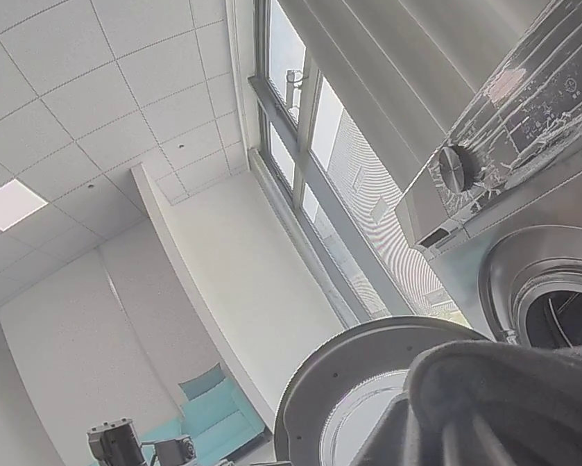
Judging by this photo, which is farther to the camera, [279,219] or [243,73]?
[279,219]

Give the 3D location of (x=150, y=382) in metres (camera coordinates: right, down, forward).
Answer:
(-1.622, 1.607, 3.991)

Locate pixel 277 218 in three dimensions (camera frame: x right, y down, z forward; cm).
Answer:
(-16.3, -16.7, 429.0)

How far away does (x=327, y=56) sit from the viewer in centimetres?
137.4

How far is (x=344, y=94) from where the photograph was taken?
1.378 m

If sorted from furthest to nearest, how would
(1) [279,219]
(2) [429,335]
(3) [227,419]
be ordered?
(1) [279,219]
(3) [227,419]
(2) [429,335]

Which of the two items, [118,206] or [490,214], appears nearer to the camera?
[490,214]

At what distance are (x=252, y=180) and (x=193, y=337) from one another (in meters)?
1.890

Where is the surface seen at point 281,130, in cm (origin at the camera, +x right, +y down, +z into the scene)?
(-11.0, -88.4, 315.8)

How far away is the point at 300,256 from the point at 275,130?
4.840ft

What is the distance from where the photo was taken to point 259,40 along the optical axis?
110.66 inches

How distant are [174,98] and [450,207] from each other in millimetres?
3090

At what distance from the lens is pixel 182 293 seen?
164.22 inches

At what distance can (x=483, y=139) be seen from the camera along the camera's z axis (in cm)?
32.5

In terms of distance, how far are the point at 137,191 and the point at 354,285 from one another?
98.92 inches

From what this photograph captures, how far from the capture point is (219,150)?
405.3 centimetres

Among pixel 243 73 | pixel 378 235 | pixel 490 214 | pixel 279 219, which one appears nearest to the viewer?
pixel 490 214

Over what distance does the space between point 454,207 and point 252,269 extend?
379.0cm

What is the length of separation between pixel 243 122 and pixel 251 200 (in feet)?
3.122

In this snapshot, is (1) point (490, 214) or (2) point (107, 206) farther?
(2) point (107, 206)

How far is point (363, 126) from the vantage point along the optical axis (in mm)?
1358

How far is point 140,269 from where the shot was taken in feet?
14.064

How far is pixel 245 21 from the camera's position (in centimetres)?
263.2
